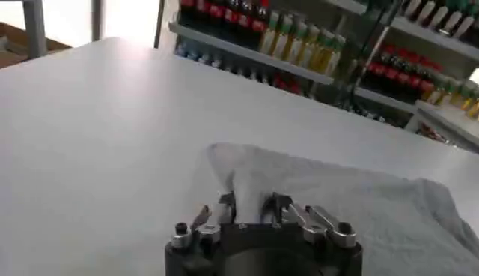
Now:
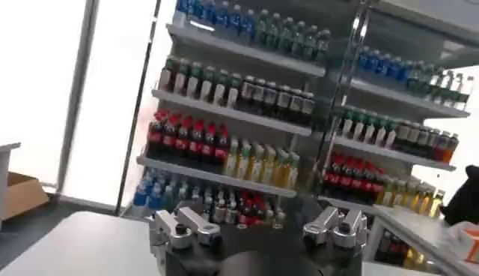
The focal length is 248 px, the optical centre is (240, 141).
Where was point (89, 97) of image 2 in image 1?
out of view
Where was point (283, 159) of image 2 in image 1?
[326, 40]
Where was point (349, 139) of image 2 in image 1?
[410, 23]
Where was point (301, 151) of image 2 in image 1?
[348, 34]
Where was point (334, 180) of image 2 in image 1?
[378, 71]
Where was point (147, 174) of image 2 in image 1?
[179, 45]
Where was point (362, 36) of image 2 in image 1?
out of view
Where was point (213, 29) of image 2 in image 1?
out of view
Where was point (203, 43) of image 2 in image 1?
out of view
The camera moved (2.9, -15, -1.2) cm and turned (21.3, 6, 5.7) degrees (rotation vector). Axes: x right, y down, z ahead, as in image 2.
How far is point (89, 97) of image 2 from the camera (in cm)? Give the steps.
Same point in image 1: out of view, so can't triangulate
Depth by eye ≈ 181.5 cm
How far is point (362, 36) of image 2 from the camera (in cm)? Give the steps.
Same point in image 1: out of view, so can't triangulate
Depth by eye ≈ 123.2 cm
